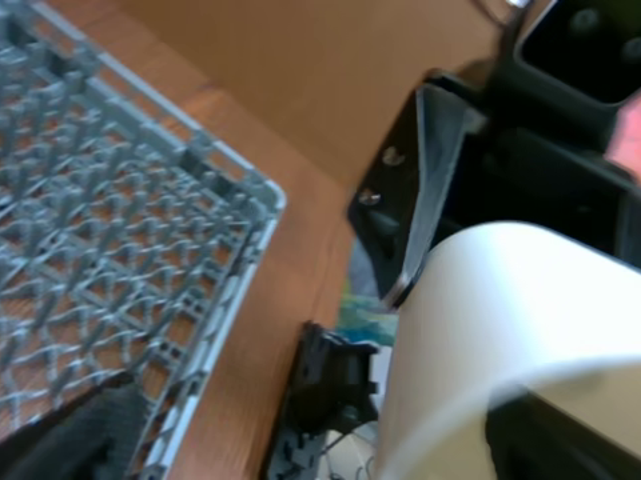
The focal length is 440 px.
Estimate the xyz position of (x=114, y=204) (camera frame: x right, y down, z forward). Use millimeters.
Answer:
(-274, -47, 571)

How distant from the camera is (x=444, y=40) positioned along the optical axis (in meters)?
0.764

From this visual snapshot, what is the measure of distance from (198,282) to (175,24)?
0.533 metres

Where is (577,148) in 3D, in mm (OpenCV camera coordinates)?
(99, -35, 168)

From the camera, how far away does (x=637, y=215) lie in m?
0.154

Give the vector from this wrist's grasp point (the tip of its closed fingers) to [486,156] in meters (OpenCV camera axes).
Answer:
(0.068, -0.067, 0.078)

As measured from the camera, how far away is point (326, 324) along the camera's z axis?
0.724 m

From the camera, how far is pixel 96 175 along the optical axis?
1.890 ft

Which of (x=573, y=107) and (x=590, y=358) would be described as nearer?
(x=590, y=358)

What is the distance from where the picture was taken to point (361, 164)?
3.079 feet

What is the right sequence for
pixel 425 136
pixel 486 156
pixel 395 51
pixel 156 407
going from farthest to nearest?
pixel 395 51, pixel 156 407, pixel 486 156, pixel 425 136

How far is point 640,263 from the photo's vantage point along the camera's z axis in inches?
5.69

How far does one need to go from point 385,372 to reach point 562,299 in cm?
41.6

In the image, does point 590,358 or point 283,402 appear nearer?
point 590,358

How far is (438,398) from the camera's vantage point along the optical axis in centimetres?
8.3

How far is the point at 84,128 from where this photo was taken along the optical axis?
23.61 inches

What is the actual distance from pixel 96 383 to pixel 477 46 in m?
0.771

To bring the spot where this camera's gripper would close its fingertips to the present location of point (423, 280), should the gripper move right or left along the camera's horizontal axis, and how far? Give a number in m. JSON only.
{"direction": "right", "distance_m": 0.030}

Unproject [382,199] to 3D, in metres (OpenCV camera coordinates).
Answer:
(0.023, -0.015, 0.165)

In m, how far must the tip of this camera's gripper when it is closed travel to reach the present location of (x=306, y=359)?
0.548

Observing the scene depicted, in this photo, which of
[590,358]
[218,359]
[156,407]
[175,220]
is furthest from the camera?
[175,220]

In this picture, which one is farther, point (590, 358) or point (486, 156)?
point (486, 156)

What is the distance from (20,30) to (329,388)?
0.624 m

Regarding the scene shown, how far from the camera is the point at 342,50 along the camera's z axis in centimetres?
80.1

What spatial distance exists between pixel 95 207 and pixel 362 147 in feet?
1.778

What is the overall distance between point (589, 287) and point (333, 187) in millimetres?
874

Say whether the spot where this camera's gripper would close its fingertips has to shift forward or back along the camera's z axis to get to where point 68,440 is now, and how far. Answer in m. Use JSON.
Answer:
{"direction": "back", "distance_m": 0.029}
